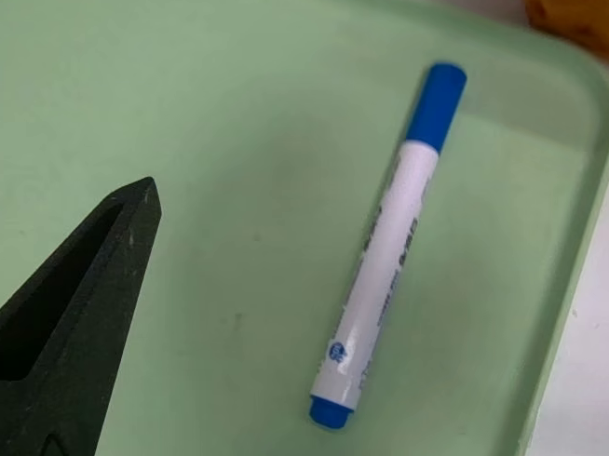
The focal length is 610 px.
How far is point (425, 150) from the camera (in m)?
0.24
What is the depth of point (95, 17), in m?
0.28
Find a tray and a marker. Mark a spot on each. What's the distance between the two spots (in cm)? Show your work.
Tray: at (15, 47), depth ≈ 27.3 cm
Marker: at (395, 221), depth ≈ 22.9 cm
Offset in the image plane ≈ 18.5 cm
Depth offset = 27.3 − 22.9 = 4.4 cm
Total distance = √(offset in the image plane² + depth offset²) = √(18.5² + 4.4²) = 19.0 cm
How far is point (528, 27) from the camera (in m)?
0.27
